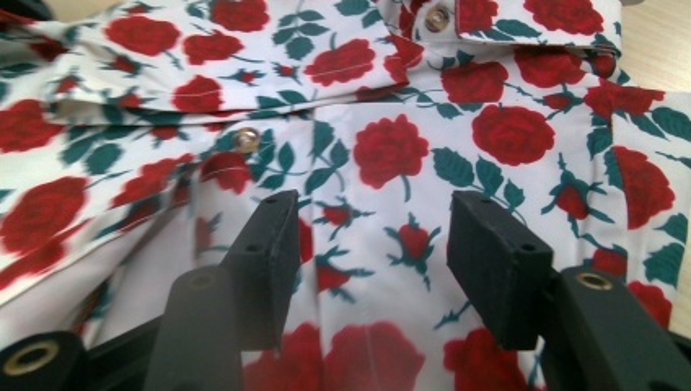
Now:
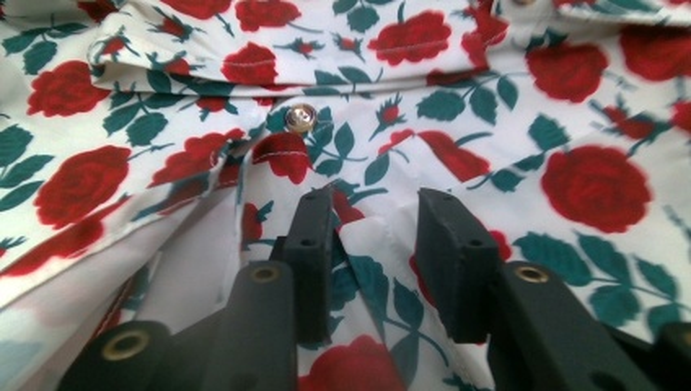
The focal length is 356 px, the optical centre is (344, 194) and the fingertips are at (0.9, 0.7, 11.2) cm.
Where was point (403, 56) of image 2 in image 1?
[334, 77]
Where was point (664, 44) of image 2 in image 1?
[548, 59]
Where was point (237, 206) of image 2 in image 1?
[187, 220]
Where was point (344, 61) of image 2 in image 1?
[283, 85]
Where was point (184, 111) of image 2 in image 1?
[138, 140]
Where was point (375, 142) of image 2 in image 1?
[314, 156]
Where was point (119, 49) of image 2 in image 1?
[73, 87]
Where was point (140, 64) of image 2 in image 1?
[94, 100]
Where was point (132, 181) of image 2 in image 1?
[91, 206]
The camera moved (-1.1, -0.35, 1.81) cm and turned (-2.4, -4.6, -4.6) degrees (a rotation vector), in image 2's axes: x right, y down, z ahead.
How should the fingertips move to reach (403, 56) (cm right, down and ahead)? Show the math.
In image 1: (334, 77)
Lens distortion: small
Corrected for the turn = (334, 77) rotated by (2.4, 4.6, 4.6) degrees = (373, 61)
Shift in x = 373 - 403 = -30 px
Pixels from centre = 373 - 344 = 29 px
Depth = (focal length * move right - pixels from centre * move ahead) / shift = (356 * (-1.1) - 29 * 1.81) / (-30) = (-391.6 - 52.49) / (-30) = -444.09 / (-30) = 14.8 cm
Right of the camera = (x - centre x) * depth / focal length = (403 - 344) * 14.8 / 356 = 2.5 cm
Down from the camera = (y - centre y) * depth / focal length = (56 - 194) * 14.8 / 356 = -5.7 cm
Offset = (right, down, depth) - fingertips = (2.5, -5.7, 14.8) - (0.9, 0.7, 11.2) = (1.6, -6.4, 3.6) cm
Is that point where the fingertips would close? no
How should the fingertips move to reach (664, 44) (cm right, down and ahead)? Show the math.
In image 1: (548, 59)
Lens distortion: small
Corrected for the turn = (548, 59) rotated by (2.4, 4.6, 4.6) degrees = (604, 53)
Shift in x = 604 - 664 = -60 px
Pixels from centre = 604 - 344 = 260 px
Depth = (focal length * move right - pixels from centre * move ahead) / shift = (356 * (-1.1) - 260 * 1.81) / (-60) = (-391.6 - 470.6) / (-60) = -862.2 / (-60) = 14.4 cm
Right of the camera = (x - centre x) * depth / focal length = (664 - 344) * 14.4 / 356 = 12.9 cm
Down from the camera = (y - centre y) * depth / focal length = (44 - 194) * 14.4 / 356 = -6.1 cm
Offset = (right, down, depth) - fingertips = (12.9, -6.1, 14.4) - (0.9, 0.7, 11.2) = (12.0, -6.8, 3.2) cm
Is that point where the fingertips would close? no
